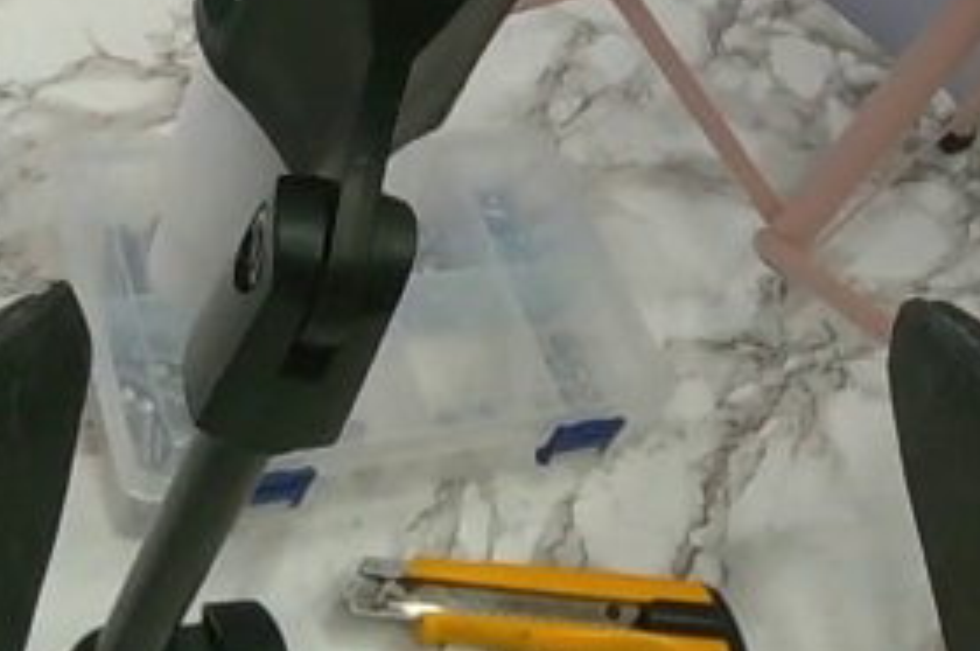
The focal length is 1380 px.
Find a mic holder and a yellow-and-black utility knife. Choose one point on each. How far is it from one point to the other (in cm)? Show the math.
Mic holder: at (351, 1), depth ≈ 16.5 cm
Yellow-and-black utility knife: at (670, 628), depth ≈ 46.6 cm
Gap in the image plane ≈ 19.1 cm
Depth gap = 46.6 - 16.5 = 30.1 cm
Distance = √(gap in the image plane² + depth gap²) = √(19.1² + 30.1²) = 35.6 cm
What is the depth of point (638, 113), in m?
0.679
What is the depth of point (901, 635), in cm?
52.6
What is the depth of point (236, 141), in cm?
19.6
